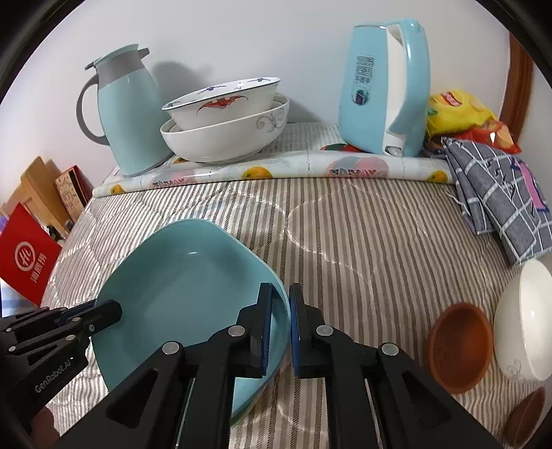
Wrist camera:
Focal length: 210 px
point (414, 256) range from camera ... 7 inches.
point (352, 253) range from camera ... 7 inches.
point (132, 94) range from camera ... 9 inches.
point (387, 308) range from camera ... 6 inches.
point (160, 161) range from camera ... 13 inches.
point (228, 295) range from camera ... 6 inches.
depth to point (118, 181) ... 11 inches.
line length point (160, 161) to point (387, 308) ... 16 inches.
